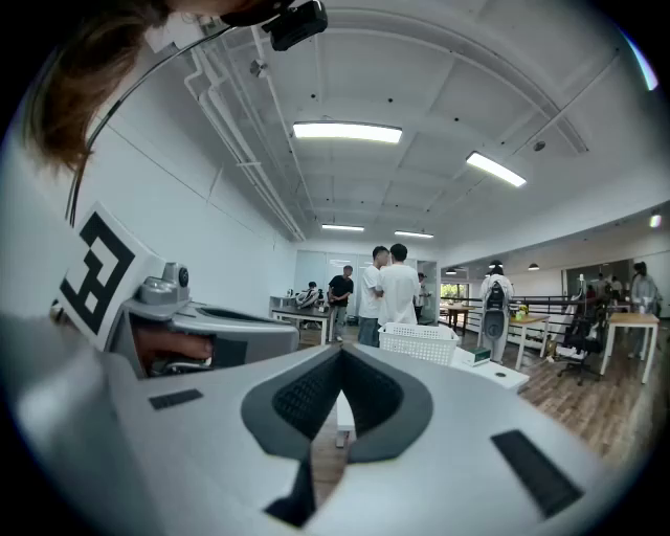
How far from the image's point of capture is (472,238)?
393.0cm

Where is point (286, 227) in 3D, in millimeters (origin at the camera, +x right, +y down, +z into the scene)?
(-1742, -1262, 4957)

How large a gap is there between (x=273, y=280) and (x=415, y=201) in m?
4.827

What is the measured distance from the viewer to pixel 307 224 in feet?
19.173

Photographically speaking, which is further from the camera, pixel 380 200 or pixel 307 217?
pixel 307 217

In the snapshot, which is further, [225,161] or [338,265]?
[338,265]

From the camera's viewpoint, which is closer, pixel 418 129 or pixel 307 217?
pixel 418 129

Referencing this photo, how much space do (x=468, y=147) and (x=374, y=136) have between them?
7.336 ft

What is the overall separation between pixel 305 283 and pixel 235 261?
10.042 feet

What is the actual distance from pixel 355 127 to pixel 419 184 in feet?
9.419

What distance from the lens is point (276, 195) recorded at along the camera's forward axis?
282.2cm

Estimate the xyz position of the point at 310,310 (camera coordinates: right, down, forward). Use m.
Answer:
(-0.464, 0.710, 2.453)

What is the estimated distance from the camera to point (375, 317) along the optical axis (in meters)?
1.922

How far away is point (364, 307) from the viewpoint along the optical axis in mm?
1998

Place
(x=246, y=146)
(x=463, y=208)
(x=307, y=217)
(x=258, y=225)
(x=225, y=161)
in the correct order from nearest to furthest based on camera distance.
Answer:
(x=246, y=146), (x=225, y=161), (x=258, y=225), (x=463, y=208), (x=307, y=217)

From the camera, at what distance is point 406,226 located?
5661 millimetres

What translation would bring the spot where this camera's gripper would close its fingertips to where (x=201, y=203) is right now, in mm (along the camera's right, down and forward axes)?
(-1950, -941, 1629)

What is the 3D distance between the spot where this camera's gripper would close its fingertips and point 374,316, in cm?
196.1

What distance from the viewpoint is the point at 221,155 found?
6.076 feet

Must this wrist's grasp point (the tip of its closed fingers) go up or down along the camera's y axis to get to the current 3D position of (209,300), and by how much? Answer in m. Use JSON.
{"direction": "down", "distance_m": 0.504}

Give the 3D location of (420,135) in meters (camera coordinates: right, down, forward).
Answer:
(1.449, -2.343, 2.169)

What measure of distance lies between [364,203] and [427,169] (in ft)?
7.238

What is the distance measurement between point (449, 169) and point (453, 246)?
2950 mm

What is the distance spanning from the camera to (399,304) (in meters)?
1.504

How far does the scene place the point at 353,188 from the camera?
410.4cm

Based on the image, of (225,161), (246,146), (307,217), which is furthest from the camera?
(307,217)

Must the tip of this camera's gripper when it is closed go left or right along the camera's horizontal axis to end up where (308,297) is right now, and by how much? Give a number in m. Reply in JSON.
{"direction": "left", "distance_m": 0.505}
